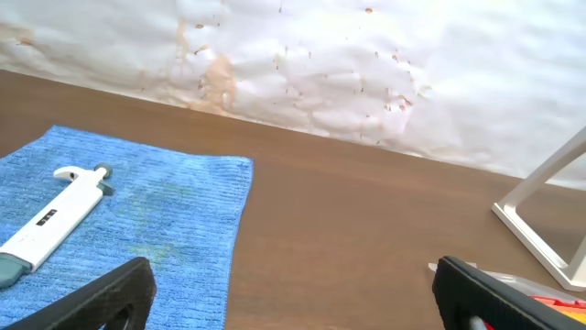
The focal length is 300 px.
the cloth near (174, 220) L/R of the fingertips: left
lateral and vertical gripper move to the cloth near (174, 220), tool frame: left: 0.138 m, down: 0.128 m
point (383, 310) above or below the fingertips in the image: below
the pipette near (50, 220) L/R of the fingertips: left
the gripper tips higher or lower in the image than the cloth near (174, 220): lower
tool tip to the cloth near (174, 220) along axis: 0.190 m
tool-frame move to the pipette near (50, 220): left: 0.227 m, down: 0.092 m, forward: 0.135 m
